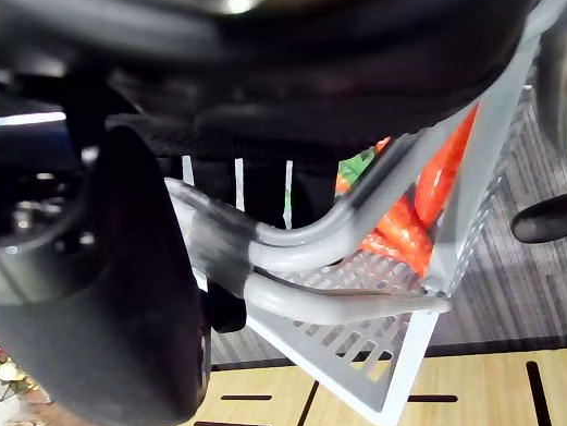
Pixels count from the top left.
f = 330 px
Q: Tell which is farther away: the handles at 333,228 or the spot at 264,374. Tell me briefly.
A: The spot at 264,374, by depth.
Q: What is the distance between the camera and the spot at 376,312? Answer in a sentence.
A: That's 108 millimetres.
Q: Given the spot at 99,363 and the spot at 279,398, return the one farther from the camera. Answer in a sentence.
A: The spot at 279,398 is further away.
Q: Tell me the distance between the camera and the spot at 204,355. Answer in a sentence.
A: Its depth is about 89 millimetres.
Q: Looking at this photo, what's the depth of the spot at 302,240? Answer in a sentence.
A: It's roughly 89 millimetres from the lens.
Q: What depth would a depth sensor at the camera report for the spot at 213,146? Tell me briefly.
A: Roughly 73 millimetres from the viewpoint.
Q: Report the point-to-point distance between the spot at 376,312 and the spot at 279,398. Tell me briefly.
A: Just about 856 millimetres.
